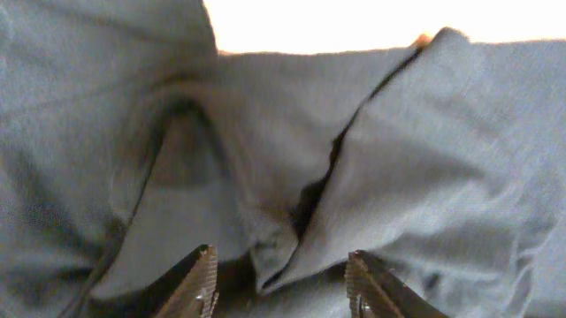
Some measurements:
1. depth from camera for pixel (213, 92)
14.0 cm
2. depth from camera for pixel (127, 26)
12.7 cm
3. depth from camera for the T-shirt @ (443, 177)
17.3 cm
